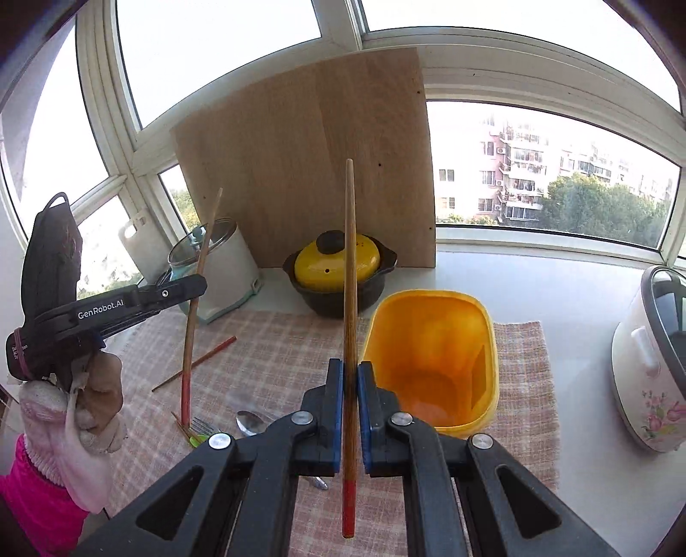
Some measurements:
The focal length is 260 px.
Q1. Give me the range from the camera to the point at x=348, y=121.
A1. Close to 36.0 centimeters.

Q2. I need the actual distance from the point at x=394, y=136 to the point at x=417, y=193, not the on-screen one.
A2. Straight line: 10.7 centimeters.

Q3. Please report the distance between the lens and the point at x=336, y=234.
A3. The depth is 41.4 centimeters.

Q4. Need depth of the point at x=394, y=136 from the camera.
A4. The depth is 35.9 centimeters.

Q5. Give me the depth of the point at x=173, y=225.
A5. Maybe 72.2 centimeters.

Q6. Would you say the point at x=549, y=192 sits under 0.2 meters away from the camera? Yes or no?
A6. no

